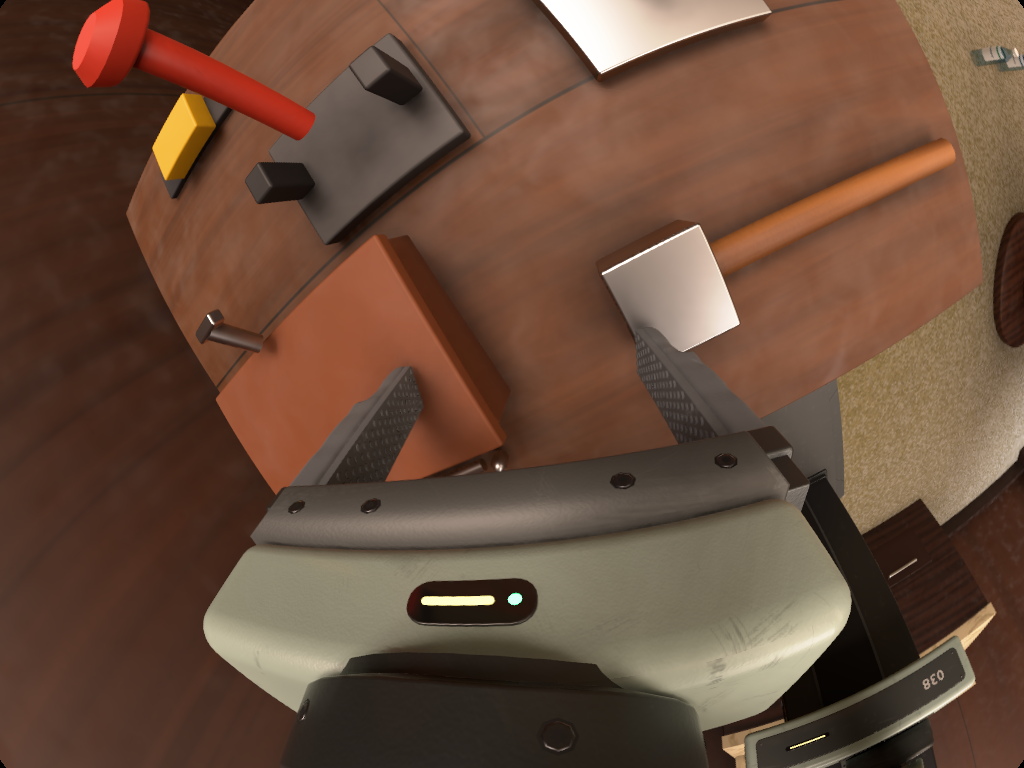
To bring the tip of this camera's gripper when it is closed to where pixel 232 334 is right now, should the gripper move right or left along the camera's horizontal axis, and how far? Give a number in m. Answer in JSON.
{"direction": "left", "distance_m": 0.167}

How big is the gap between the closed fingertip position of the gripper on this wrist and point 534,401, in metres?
0.068

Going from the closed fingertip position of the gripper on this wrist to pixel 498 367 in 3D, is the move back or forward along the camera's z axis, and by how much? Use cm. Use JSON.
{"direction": "forward", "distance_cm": 5.8}

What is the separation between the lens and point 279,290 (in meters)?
0.245

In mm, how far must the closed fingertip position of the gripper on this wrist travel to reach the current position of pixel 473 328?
64

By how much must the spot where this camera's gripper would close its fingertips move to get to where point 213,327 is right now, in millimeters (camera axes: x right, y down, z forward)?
(-170, -24, -21)

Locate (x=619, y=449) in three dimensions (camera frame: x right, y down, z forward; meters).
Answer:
(0.075, 0.045, 0.256)

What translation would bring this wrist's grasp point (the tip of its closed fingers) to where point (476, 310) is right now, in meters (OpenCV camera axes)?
(-0.028, -0.038, 0.043)

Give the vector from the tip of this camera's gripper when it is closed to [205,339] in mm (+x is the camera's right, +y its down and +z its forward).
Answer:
(-181, -18, -16)

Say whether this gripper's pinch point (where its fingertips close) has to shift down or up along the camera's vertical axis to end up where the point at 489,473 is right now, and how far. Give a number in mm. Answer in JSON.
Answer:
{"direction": "down", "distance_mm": 25}

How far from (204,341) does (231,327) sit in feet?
0.063

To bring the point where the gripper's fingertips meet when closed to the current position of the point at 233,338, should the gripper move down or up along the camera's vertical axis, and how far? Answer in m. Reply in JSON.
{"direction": "up", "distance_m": 0.019}

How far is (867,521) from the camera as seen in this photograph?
3.736 ft

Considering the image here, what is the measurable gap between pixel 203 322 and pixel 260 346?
0.132 ft

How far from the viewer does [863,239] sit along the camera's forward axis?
15.8 cm

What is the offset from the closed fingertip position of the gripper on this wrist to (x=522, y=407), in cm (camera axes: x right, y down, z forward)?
(0.1, 2.3, 6.8)

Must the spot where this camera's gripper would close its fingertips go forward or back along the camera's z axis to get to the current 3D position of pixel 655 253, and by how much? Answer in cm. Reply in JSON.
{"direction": "back", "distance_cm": 2.6}

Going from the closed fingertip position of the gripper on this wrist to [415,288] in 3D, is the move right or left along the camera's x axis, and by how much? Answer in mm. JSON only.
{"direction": "left", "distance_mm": 54}

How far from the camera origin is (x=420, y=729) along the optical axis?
0.082ft
